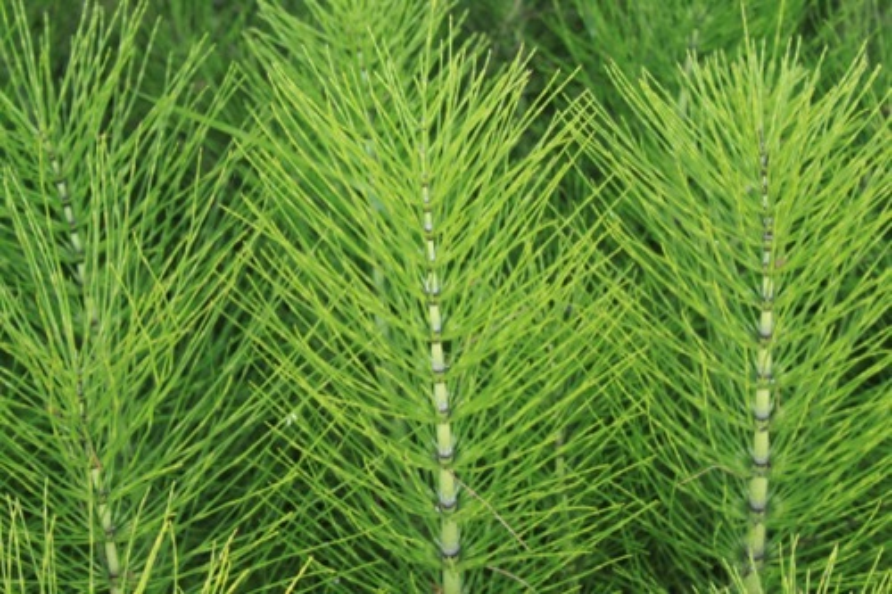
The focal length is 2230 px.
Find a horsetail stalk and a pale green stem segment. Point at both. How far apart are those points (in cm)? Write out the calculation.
Horsetail stalk: at (762, 384), depth ≈ 145.8 cm
Pale green stem segment: at (439, 405), depth ≈ 144.6 cm
Offset across the image ≈ 21.2 cm
Depth offset = 145.8 - 144.6 = 1.2 cm
Total distance = √(offset across the image² + depth offset²) = √(21.2² + 1.2²) = 21.2 cm
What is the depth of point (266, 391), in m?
1.66
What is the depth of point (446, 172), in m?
1.36
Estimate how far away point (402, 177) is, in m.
1.38
